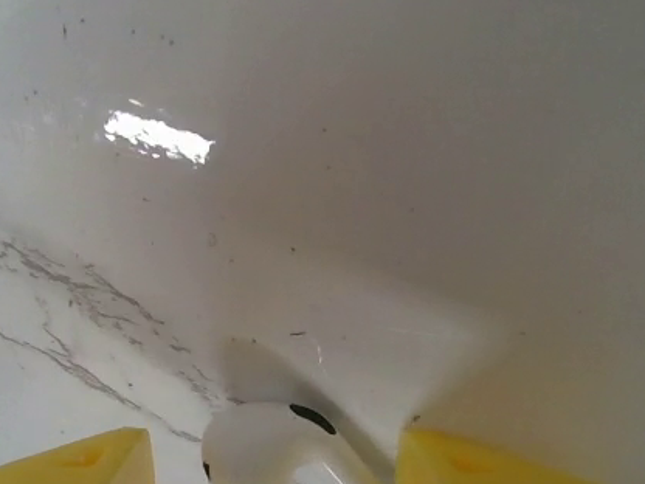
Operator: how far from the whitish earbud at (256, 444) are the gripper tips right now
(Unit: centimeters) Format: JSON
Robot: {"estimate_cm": 0.7}
